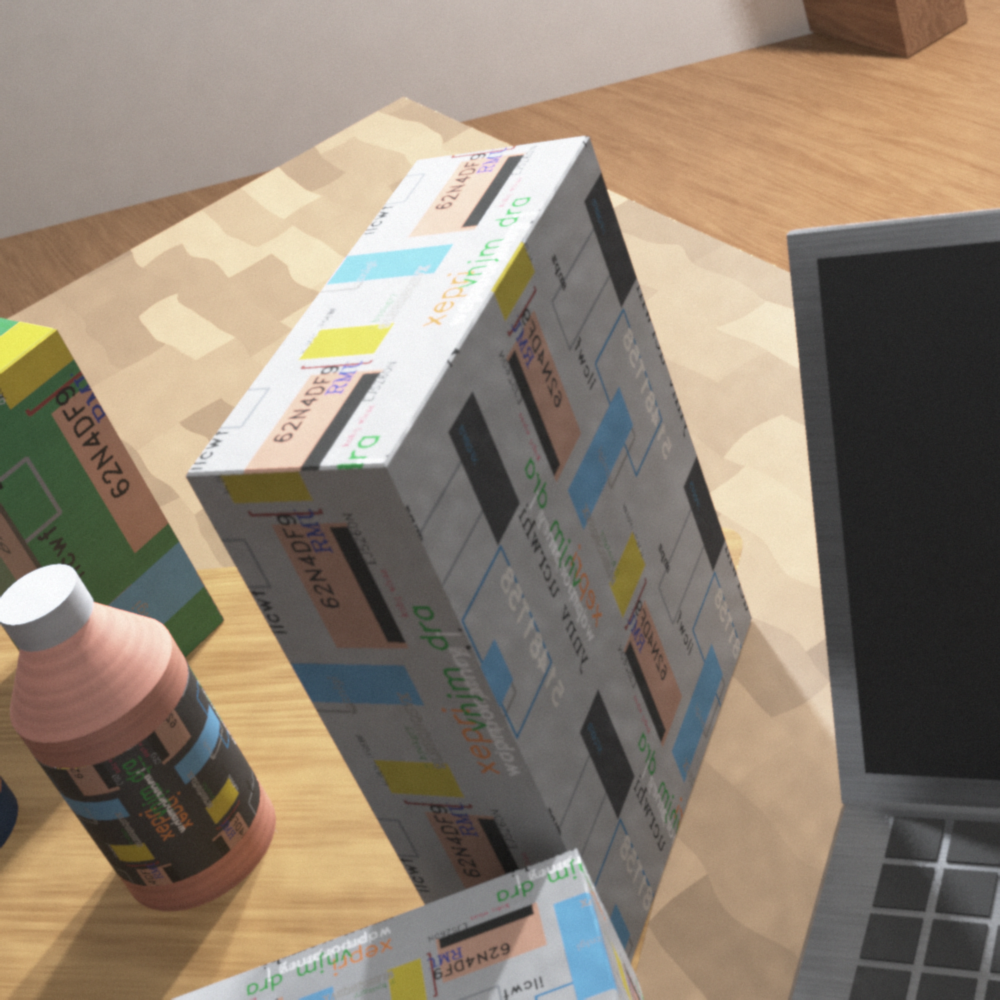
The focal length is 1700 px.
farther from camera (the bottle at (133, 744) vs the surface at (391, 736)) = bottle at (133, 744)
measured depth of the surface at (864, 695) (inches) = 21.3
the surface at (467, 339) depth (from camera) (inches) = 18.2
